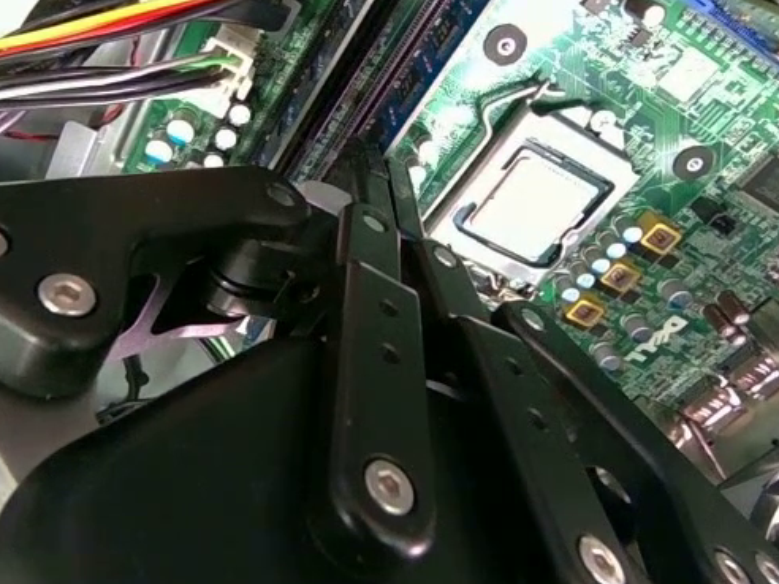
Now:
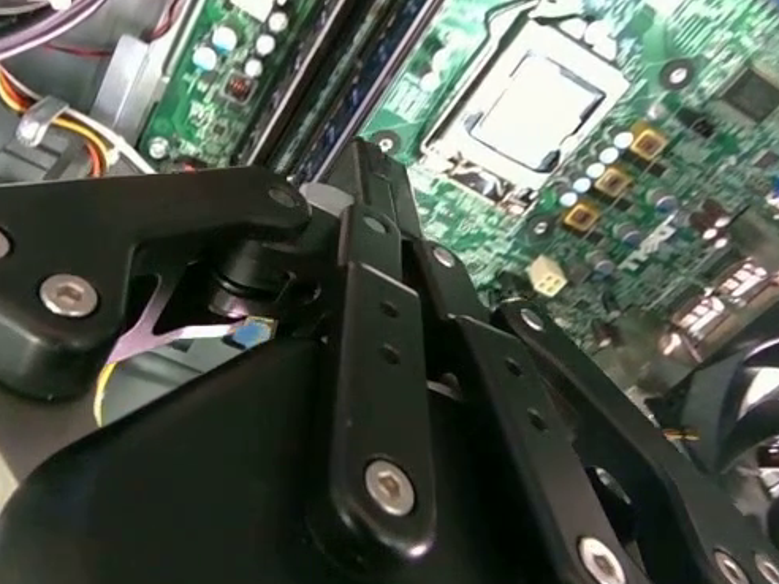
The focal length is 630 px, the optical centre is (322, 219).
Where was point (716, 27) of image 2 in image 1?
[738, 114]
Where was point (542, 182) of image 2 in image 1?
[541, 276]
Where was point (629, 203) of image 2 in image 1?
[637, 294]
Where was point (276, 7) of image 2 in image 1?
[236, 101]
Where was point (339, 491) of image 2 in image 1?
on the gripper
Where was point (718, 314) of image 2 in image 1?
[734, 409]
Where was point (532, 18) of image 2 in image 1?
[531, 105]
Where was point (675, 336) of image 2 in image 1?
[686, 428]
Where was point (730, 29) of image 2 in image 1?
[754, 115]
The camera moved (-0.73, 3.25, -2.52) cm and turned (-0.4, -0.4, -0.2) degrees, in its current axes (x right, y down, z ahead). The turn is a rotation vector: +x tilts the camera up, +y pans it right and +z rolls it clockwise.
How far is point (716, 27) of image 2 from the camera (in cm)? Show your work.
Same point in image 1: (738, 114)
Lens distortion: small
Corrected for the turn = (738, 114) rotated by (0.4, 0.4, 0.2) degrees = (745, 110)
Disparity in y = 110 - 27 = 83 px
Pixels from centre = 110 - 219 = -109 px
Depth = (focal length × move down - pixels from centre × move ahead) / disparity = (630 × 3.25 - (-109) × (-2.52)) / 83 = (2047.5 - 274.68) / 83 = 1772.82 / 83 = 21.4 cm
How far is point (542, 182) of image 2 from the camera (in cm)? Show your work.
Same point in image 1: (541, 276)
Lens distortion: small
Corrected for the turn = (541, 276) rotated by (0.4, 0.4, 0.2) degrees = (546, 272)
Disparity in y = 272 - 182 = 90 px
Pixels from centre = 272 - 219 = 53 px
Depth = (focal length × move down - pixels from centre × move ahead) / disparity = (630 × 3.25 - 53 × (-2.52)) / 90 = (2047.5 - (-133.56)) / 90 = 2181.06 / 90 = 24.2 cm
